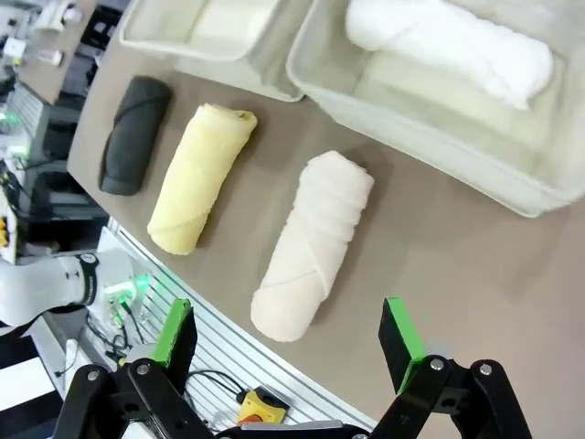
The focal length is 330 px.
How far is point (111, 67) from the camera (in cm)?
62.1
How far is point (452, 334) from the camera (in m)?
0.33
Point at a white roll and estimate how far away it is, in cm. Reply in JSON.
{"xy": [334, 189], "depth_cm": 32.8}
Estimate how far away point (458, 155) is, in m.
0.24
